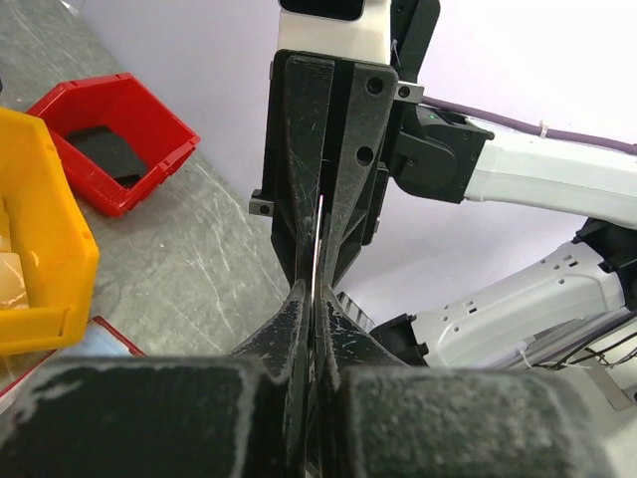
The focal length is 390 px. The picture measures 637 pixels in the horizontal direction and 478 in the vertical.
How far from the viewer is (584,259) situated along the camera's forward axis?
0.37 m

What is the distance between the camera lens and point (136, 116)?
495 mm

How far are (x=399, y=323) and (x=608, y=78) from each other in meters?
0.47

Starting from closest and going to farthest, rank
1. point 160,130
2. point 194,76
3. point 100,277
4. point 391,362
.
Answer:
point 391,362, point 100,277, point 160,130, point 194,76

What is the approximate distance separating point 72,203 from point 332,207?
8.37 inches

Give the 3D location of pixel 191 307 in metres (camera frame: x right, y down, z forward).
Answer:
(-0.136, 0.071, 0.420)

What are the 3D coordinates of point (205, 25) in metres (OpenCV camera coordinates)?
(-0.192, -0.370, 0.662)

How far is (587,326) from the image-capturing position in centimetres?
65.0

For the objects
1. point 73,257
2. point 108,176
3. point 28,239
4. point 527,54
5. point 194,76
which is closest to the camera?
point 73,257

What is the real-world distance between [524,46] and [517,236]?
11.46 inches

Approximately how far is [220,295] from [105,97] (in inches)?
10.50

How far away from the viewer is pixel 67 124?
1.352 ft

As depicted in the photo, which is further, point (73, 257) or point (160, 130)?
point (160, 130)

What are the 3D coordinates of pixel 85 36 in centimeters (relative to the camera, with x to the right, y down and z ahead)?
(-38.6, -34.0, 63.9)

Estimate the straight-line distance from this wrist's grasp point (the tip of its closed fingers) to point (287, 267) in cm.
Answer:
5.3

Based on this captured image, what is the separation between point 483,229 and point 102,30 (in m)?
0.77

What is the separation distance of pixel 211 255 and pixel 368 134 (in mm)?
372

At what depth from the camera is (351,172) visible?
0.18 meters

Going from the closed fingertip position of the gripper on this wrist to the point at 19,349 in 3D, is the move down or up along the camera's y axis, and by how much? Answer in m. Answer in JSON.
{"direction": "down", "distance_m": 0.048}

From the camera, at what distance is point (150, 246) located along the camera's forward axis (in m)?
0.43

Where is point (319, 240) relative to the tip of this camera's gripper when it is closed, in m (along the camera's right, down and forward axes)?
(0.000, -0.019, 0.026)

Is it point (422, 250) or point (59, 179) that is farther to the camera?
point (422, 250)

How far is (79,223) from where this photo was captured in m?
0.27

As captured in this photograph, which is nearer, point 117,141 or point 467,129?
point 467,129

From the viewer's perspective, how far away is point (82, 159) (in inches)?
14.64

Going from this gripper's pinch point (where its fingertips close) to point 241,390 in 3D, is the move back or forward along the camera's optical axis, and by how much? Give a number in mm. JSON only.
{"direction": "back", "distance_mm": 108}

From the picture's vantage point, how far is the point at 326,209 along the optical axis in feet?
0.59
